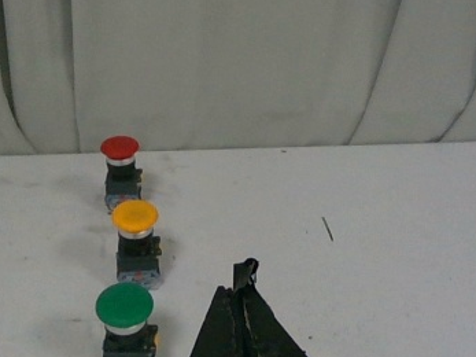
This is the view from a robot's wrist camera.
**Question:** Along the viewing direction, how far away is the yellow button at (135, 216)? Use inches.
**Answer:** 17.6

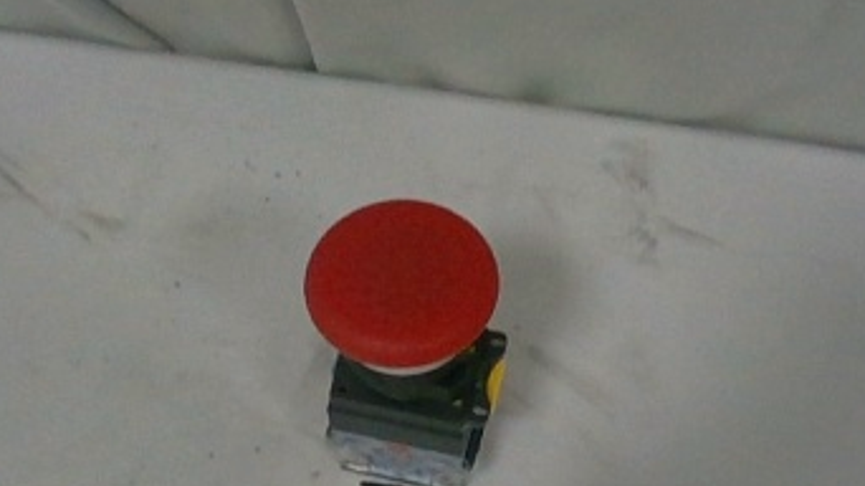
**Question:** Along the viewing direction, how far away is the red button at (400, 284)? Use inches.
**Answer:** 7.8

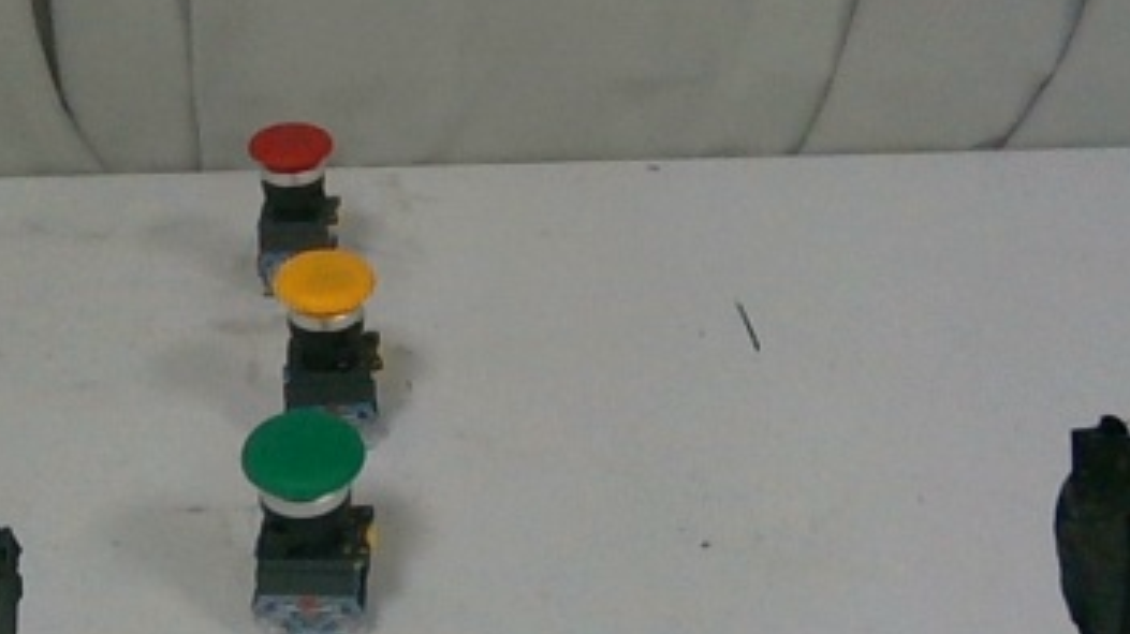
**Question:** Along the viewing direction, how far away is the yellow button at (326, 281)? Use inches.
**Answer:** 19.1

